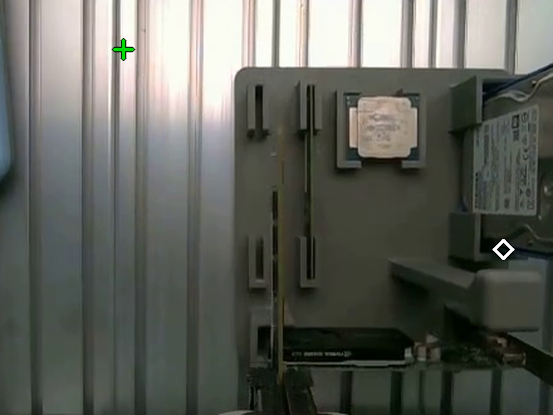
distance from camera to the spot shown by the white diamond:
0.330 m
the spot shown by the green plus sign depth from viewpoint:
0.367 m
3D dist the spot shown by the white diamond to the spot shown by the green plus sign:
0.301 m
